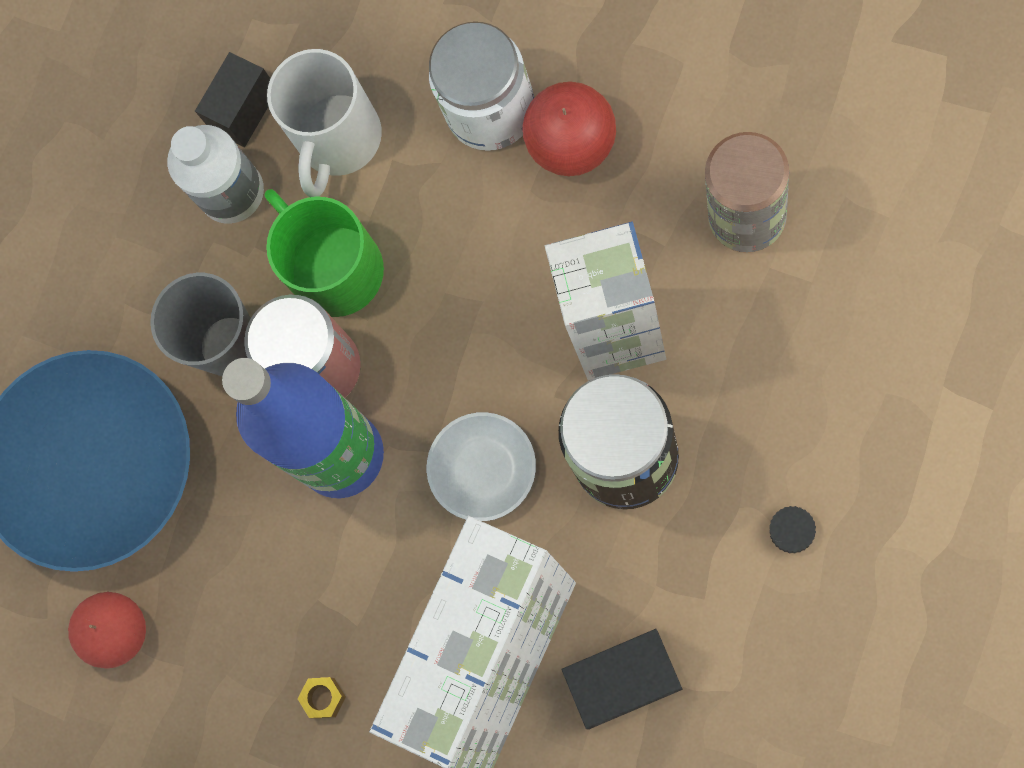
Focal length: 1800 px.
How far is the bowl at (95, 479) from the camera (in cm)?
153.5
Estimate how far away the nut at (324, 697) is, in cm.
149.4
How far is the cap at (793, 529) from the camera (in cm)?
144.8
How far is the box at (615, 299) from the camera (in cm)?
132.5
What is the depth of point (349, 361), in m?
1.505
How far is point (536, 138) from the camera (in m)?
1.509
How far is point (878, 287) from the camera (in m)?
1.507
